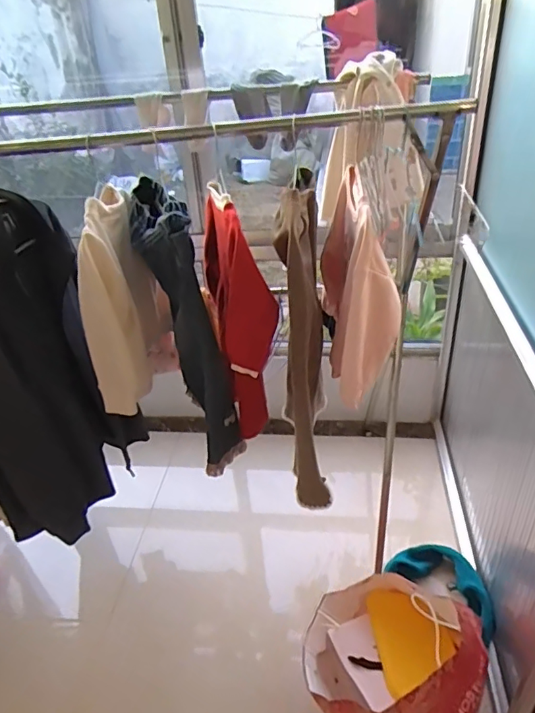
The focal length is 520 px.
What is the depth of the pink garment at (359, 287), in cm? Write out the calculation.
Edges: (347, 168), (374, 383)
Real span ≈ 44.7 cm
Apparent span = √((374 − 347)² + (383 − 168)²) = 217 px
Distance from the camera = focal length × real span ÷ apparent span = 520 × 44.7 ÷ 217 = 107.1 cm
